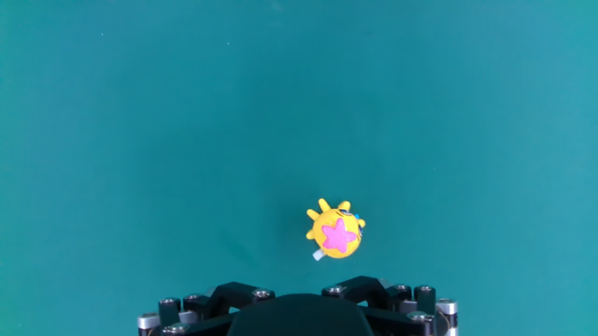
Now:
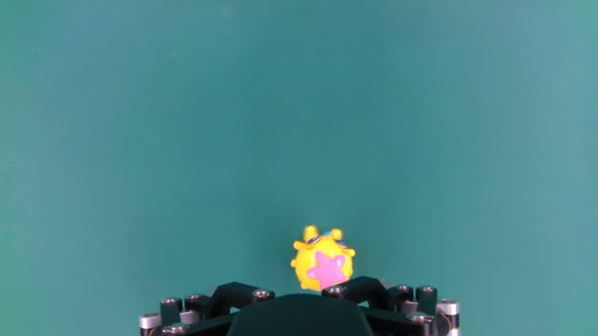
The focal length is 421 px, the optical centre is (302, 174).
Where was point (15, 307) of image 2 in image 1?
[81, 261]
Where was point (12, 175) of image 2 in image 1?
[77, 142]
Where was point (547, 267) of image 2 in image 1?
[551, 242]
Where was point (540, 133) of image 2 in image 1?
[556, 122]
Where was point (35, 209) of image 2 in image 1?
[99, 174]
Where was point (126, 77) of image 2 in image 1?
[182, 56]
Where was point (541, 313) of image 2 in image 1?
[542, 280]
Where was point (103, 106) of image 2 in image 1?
[160, 83]
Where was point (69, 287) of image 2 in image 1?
[131, 245]
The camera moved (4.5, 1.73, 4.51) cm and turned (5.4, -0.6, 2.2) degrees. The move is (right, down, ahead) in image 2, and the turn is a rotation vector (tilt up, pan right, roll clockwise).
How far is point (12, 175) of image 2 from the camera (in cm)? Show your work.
In image 1: (77, 142)
Lens distortion: small
With the camera's turn undone = (77, 142) rotated by (-5.4, 0.6, -2.2) degrees = (83, 190)
Disparity in x = 83 - 12 = 71 px
Pixels from centre = 83 - 302 = -219 px
Depth = (focal length * move right - pixels from centre * move ahead) / disparity = (421 * 4.5 - (-219) * 4.51) / 71 = (1894.5 - (-987.69)) / 71 = 2882.19 / 71 = 40.6 cm
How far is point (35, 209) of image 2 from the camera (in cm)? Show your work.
In image 1: (99, 174)
Lens distortion: small
With the camera's turn undone = (99, 174) rotated by (-5.4, 0.6, -2.2) degrees = (104, 221)
Disparity in x = 104 - 35 = 69 px
Pixels from centre = 104 - 302 = -198 px
Depth = (focal length * move right - pixels from centre * move ahead) / disparity = (421 * 4.5 - (-198) * 4.51) / 69 = (1894.5 - (-892.98)) / 69 = 2787.48 / 69 = 40.4 cm
